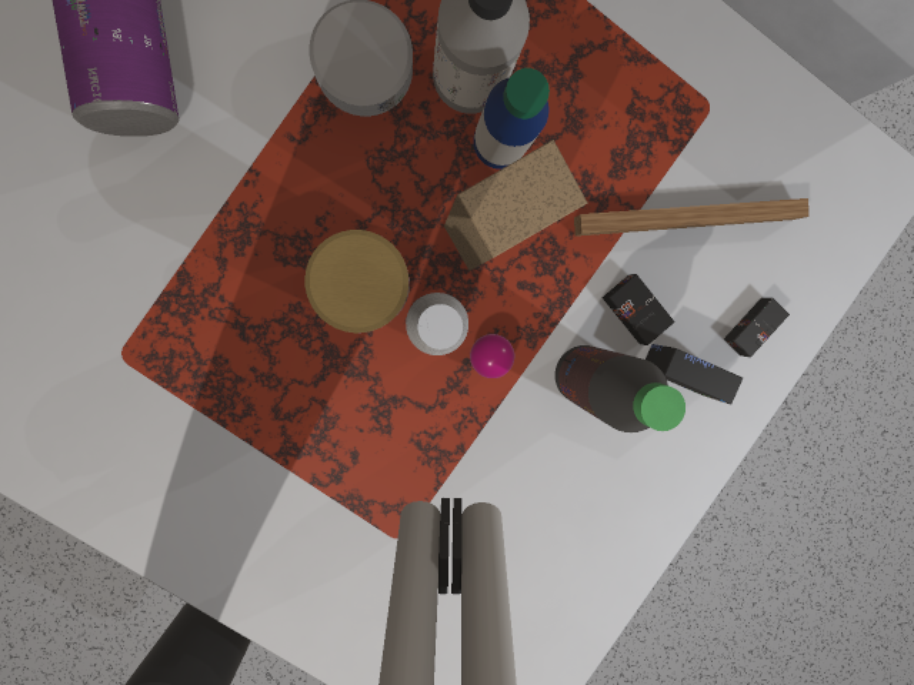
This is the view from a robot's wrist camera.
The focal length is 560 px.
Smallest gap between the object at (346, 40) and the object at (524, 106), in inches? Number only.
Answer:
3
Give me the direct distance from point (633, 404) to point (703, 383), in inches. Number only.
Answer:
6
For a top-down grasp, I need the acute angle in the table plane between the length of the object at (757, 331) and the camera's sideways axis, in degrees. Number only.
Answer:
47
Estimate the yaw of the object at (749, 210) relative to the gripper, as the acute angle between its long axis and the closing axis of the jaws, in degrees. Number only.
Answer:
6
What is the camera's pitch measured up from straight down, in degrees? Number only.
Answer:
6
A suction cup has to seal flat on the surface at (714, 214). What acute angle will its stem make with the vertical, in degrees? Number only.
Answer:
1
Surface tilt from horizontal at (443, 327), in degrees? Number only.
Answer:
0
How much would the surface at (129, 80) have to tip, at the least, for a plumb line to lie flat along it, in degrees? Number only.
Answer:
59
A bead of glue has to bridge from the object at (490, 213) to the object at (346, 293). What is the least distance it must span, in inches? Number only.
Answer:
2
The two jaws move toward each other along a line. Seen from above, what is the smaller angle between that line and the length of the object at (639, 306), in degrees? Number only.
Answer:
48
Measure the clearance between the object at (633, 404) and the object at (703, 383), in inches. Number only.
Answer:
1
